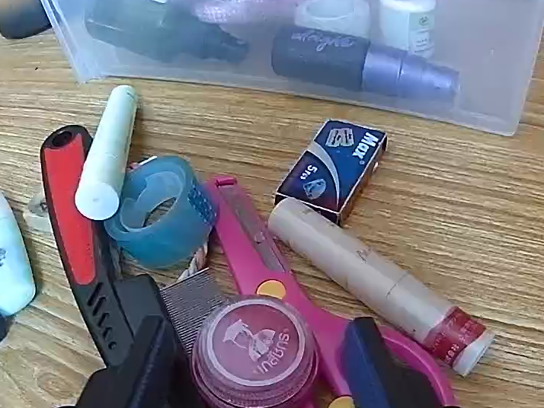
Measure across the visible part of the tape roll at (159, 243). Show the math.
Physical span ≈ 3.6 cm
Edges: (125, 252), (195, 175)
Apparent span = √((195 - 125)² + (252 - 175)²) = 104 px
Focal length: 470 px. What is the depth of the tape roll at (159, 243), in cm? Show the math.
Depth = focal length × physical span / apparent span = 470 × 3.6 / 104 = 16.3 cm
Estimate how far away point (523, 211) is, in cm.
15.8
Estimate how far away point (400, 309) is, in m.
0.130
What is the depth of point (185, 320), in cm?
13.9
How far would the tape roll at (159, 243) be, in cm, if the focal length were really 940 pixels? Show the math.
Depth = focal length × physical span / apparent span = 940 × 3.6 / 104 = 32.5 cm
